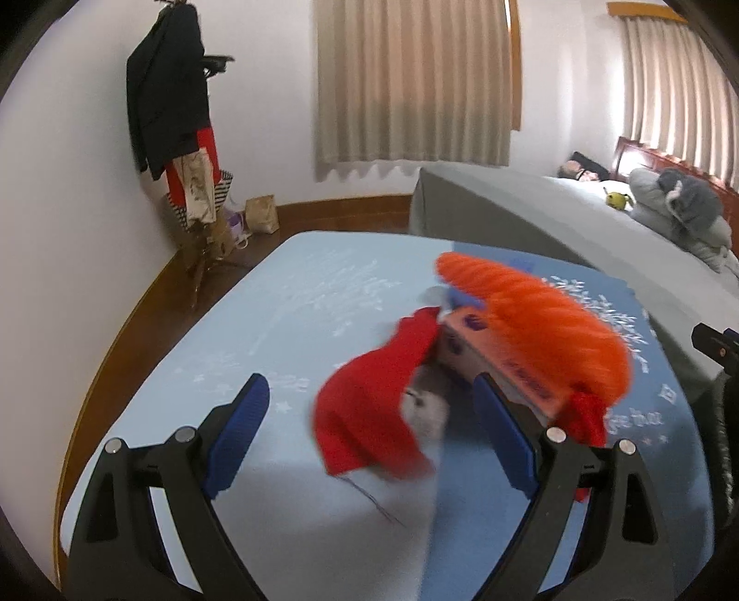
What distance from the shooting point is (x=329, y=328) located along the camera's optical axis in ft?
0.925

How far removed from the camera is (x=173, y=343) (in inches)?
39.86

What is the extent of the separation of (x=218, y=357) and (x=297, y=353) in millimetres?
82

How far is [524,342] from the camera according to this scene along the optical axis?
0.379 ft

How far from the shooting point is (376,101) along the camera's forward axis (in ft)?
5.226

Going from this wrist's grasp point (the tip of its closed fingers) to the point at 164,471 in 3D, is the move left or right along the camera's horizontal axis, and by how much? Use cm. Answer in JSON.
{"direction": "left", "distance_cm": 5.2}

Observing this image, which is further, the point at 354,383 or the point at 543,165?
the point at 543,165

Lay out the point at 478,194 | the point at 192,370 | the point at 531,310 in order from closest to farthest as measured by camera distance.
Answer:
the point at 531,310 → the point at 192,370 → the point at 478,194

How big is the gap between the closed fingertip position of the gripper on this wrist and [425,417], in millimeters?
56

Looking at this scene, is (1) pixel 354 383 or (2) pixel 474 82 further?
(2) pixel 474 82

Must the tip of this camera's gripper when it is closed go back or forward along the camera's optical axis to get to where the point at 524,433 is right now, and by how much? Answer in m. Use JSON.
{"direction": "back", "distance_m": 0.061}

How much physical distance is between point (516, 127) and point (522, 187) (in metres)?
1.423

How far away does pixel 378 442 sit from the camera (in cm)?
14.4

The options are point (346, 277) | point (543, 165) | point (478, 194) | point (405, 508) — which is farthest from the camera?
point (543, 165)

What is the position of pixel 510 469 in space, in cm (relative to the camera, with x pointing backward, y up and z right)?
(-6.9, -5.1, 4.3)

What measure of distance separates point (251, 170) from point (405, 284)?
190.9 cm

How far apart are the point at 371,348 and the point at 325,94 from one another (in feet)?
6.289

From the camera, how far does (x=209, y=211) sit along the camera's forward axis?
114.1cm

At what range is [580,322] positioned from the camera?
0.097m

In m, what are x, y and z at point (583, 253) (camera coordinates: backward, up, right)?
(-0.609, 0.138, 0.575)

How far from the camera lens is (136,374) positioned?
2.744ft

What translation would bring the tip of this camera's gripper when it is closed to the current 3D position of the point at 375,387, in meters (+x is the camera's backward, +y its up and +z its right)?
(-0.013, -0.009, 0.002)

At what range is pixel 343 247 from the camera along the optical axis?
435 mm

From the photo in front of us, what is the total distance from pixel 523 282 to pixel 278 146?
6.685ft

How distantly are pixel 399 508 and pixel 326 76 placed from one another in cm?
209.6

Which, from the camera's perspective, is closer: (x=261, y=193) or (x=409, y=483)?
(x=409, y=483)

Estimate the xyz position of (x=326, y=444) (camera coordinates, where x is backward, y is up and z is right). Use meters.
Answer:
(-0.168, -0.092, -0.030)
